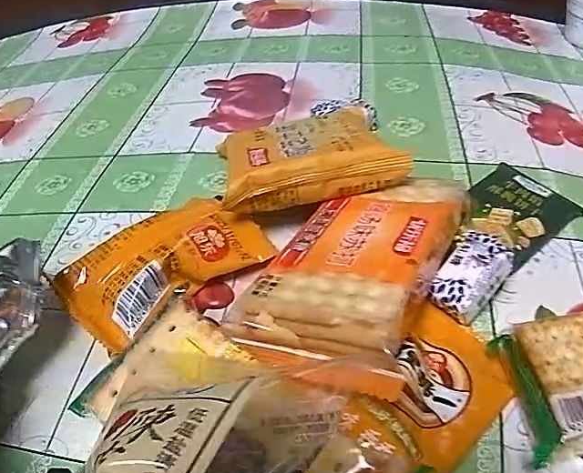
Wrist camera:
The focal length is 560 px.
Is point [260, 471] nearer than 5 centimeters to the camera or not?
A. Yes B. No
B
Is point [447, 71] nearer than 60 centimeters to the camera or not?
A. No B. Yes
B
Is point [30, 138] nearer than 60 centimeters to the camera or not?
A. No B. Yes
B
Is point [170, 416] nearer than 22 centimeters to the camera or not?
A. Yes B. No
A
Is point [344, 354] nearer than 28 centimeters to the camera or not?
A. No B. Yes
B
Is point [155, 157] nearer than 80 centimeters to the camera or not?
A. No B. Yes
B
